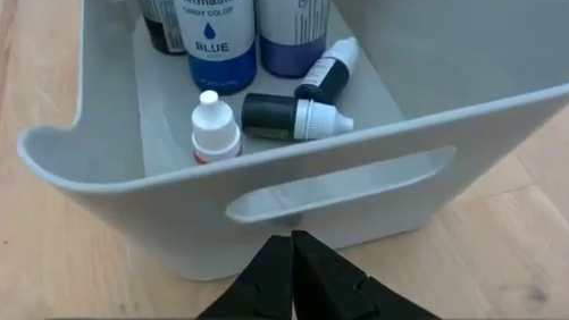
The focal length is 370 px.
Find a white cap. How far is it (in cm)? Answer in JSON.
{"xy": [216, 132], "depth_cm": 12.8}
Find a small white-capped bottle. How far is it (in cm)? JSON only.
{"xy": [325, 82], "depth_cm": 16.8}
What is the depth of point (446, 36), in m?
0.141
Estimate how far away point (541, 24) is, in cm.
10.5
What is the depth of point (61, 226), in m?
0.157
